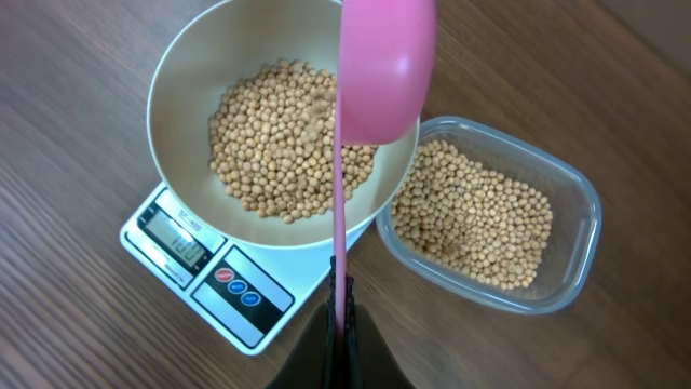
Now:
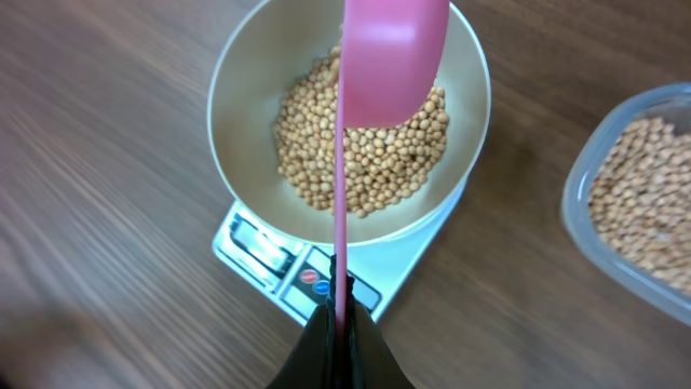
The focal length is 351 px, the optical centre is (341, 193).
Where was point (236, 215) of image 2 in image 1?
[153, 204]
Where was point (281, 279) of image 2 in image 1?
[193, 275]
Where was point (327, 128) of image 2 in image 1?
[269, 133]
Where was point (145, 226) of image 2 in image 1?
[31, 202]
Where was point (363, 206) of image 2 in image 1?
[290, 212]
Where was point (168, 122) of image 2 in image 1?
[82, 91]
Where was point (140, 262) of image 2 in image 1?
[17, 242]
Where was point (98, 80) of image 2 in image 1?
out of view
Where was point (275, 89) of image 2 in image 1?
[219, 84]
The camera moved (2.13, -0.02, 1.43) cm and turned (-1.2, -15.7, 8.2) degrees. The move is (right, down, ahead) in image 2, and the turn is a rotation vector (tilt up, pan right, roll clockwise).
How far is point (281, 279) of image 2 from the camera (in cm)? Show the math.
In image 1: (193, 275)
Lens distortion: small
With the camera's turn undone = (193, 275) rotated by (1.2, 15.7, -8.2) degrees = (308, 274)
Disparity in x = 308 - 281 = 27 px
Pixels from centre = 308 - 341 = -33 px
Depth = (focal length * move right - pixels from centre * move ahead) / disparity = (351 * 2.13 - (-33) * 1.43) / 27 = (747.63 - (-47.19)) / 27 = 794.82 / 27 = 29.4 cm
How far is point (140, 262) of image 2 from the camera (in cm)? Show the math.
In image 1: (17, 242)
Lens distortion: small
With the camera's turn undone = (17, 242) rotated by (1.2, 15.7, -8.2) degrees = (170, 258)
Disparity in x = 170 - 140 = 30 px
Pixels from centre = 170 - 341 = -171 px
Depth = (focal length * move right - pixels from centre * move ahead) / disparity = (351 * 2.13 - (-171) * 1.43) / 30 = (747.63 - (-244.53)) / 30 = 992.16 / 30 = 33.1 cm
